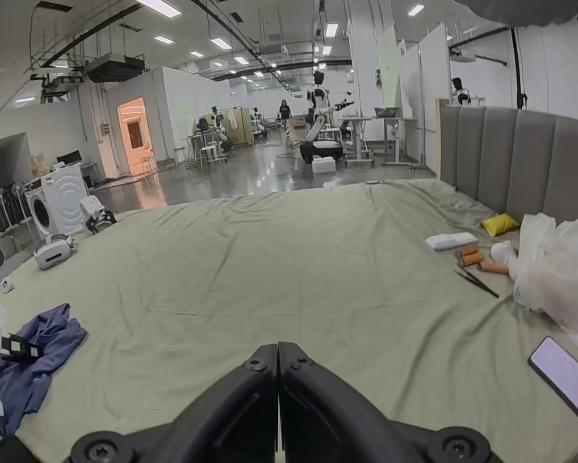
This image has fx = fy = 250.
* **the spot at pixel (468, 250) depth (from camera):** 20.4 inches.
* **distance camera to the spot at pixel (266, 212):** 36.5 inches.
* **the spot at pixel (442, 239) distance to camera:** 22.5 inches.
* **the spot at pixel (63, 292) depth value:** 21.7 inches.
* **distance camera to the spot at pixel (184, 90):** 251.1 inches.
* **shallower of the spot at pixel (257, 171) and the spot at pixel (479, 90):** The spot at pixel (257, 171).
